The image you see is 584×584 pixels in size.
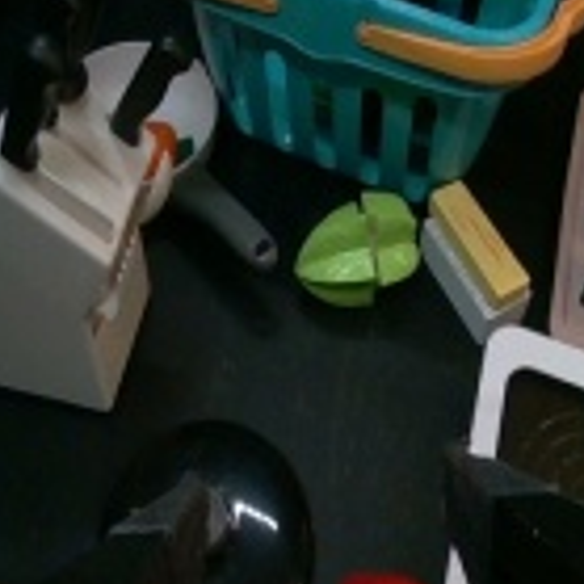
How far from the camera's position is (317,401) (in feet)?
1.24

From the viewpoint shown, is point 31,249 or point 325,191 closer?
point 31,249

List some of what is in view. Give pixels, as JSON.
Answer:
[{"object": "black bowl", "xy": [212, 539]}]

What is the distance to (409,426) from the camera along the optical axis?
0.37 m

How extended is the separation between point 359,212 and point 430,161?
5.6cm

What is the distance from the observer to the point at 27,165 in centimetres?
28.3

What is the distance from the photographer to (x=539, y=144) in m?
0.49

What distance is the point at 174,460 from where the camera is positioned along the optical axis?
0.35 meters

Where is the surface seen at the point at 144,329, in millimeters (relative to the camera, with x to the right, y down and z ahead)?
(-89, 18, 402)

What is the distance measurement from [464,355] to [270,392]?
0.388 ft

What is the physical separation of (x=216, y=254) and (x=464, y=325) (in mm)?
160

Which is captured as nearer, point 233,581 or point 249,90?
point 233,581

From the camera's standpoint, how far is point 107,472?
1.167 feet

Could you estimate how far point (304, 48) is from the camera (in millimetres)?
389

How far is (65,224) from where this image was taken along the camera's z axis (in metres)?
0.30

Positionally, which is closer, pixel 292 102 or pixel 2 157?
pixel 2 157

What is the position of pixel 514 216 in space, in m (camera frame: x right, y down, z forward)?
(0.152, -0.039, 0.452)

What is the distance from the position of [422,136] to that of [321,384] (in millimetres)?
136
